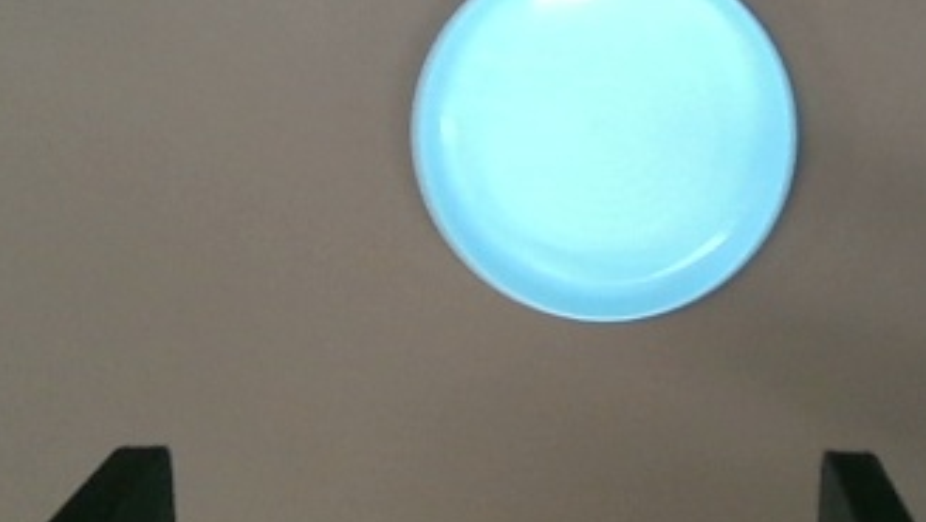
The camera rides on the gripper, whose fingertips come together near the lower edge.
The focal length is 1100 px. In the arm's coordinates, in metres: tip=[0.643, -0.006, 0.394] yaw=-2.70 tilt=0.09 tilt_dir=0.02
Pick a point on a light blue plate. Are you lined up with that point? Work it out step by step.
Light blue plate: at (602, 114)
Spot straight below the gripper: (609, 182)
Error right in the image ≈ -0.003 m
Error up in the image ≈ 0.034 m
Image right, in the arm's axes = (cos(yaw), sin(yaw)) = (cos(-2.70), sin(-2.70)) = (-0.904, -0.427)
Image up, in the arm's axes = (-sin(yaw), cos(yaw)) = (0.427, -0.904)
Move = error right · image right + error up · image up = -0.003 · (-0.904, -0.427) + 0.034 · (0.427, -0.904) = (0.017, -0.029) m
Goal = tip + move = (0.643, -0.006) + (0.017, -0.029) = (0.660, -0.035) m
Distance to move = √(0.017² + (-0.029)²) = 0.034 m
Lined up (within 0.02 m)? 0.034 ≥ 0.02, so no
